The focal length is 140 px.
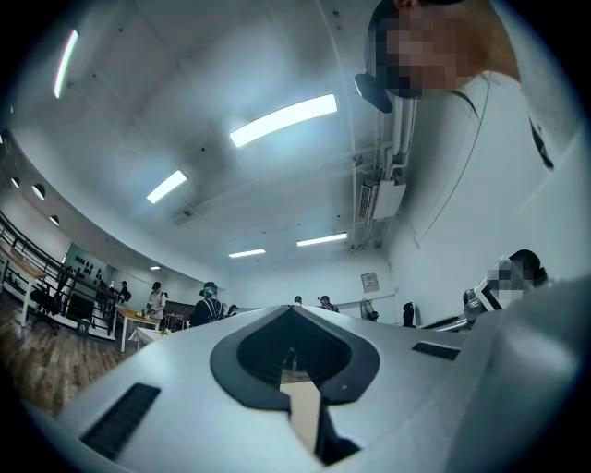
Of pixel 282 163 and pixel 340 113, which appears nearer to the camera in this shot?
pixel 340 113

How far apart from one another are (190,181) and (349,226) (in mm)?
4076

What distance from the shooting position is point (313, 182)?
2631mm

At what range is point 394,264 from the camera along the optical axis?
10.571 ft

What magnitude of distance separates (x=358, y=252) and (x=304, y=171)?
2.992 m

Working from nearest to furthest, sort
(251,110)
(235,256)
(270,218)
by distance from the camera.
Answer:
(251,110) → (270,218) → (235,256)

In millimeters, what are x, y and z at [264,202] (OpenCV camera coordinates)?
(-653, -748, 3022)

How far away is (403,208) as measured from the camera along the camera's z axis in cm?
250.8

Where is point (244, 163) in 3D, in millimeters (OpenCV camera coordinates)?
(-909, -1329, 2310)

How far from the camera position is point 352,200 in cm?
299.5

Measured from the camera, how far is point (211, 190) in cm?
272.2

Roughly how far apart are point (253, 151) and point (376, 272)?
4293mm

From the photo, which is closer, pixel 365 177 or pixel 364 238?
pixel 365 177

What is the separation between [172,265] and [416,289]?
591.9cm

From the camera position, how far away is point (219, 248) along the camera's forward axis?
177.12 inches

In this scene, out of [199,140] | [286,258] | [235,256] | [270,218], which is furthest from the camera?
[286,258]

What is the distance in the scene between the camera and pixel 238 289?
15.395 ft

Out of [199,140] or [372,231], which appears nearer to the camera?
[199,140]

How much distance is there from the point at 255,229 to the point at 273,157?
207.7cm

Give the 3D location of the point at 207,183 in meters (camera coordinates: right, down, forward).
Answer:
(-1.826, -1.119, 2.564)

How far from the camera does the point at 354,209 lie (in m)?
2.515

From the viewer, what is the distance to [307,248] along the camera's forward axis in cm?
446.7

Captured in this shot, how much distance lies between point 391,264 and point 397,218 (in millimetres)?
1527
